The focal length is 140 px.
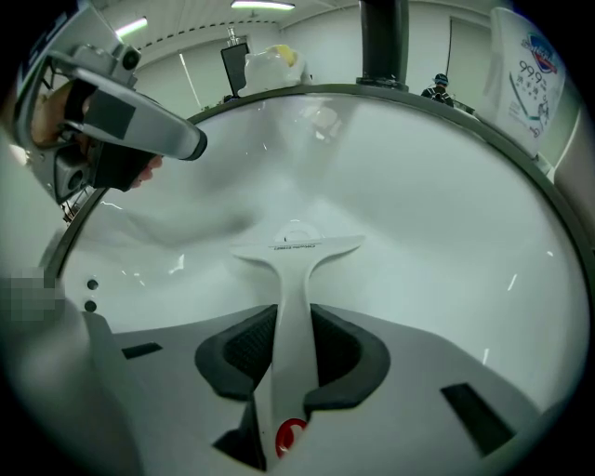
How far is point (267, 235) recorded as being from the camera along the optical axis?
0.657 feet

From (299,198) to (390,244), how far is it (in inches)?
5.66

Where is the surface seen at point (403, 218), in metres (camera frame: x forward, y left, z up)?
(0.125, -0.110, 0.019)

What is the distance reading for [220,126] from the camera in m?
0.194

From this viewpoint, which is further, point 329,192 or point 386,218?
point 329,192

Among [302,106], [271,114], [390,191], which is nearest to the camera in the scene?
[390,191]

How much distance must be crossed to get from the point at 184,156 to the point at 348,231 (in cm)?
17.9

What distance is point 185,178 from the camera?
189 millimetres

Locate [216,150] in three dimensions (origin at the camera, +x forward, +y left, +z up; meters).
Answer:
(0.203, 0.140, 0.150)

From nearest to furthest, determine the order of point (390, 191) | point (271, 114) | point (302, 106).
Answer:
point (390, 191) < point (302, 106) < point (271, 114)

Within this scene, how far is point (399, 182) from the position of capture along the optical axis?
0.384ft

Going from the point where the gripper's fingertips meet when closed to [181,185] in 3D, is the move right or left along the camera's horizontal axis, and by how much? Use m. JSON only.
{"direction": "left", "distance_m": 0.185}

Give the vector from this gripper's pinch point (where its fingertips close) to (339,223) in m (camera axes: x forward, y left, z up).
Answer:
(0.075, -0.064, 0.070)

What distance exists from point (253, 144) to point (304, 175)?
11.7 cm

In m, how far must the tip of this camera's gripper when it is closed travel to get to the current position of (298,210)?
0.140

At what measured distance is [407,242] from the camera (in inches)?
4.98

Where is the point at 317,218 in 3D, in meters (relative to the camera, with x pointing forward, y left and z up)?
(0.197, -0.030, 0.024)

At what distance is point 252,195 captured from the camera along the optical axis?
0.227 meters

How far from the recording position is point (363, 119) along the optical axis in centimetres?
11.5

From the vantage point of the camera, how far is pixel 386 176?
4.91 inches

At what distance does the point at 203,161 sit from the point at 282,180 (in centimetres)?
14.3

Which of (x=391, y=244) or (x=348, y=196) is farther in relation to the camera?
(x=348, y=196)

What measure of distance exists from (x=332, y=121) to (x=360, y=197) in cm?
10.1

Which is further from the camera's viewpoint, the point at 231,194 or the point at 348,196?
the point at 231,194

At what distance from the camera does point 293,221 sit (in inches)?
8.07

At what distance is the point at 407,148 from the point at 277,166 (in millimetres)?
194
